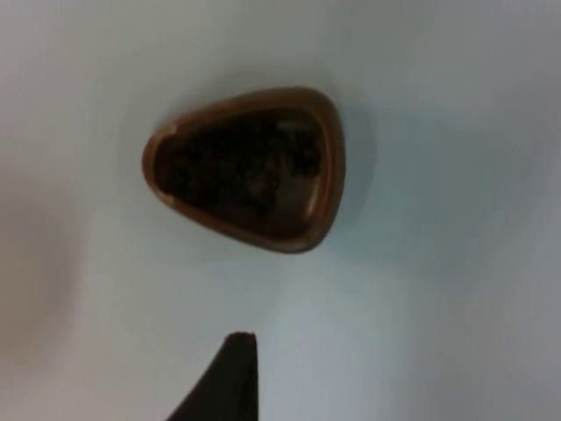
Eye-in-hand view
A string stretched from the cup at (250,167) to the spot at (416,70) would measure 0.093 m.
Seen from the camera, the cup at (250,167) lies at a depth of 0.261 m.
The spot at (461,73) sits 0.259 m from the camera.
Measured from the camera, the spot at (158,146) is 0.254 m away.
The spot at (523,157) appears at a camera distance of 0.261 m.
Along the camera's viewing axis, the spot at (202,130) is 0.248 m out.
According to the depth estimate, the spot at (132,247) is 0.277 m from the camera.
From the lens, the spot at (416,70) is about 0.260 m away.
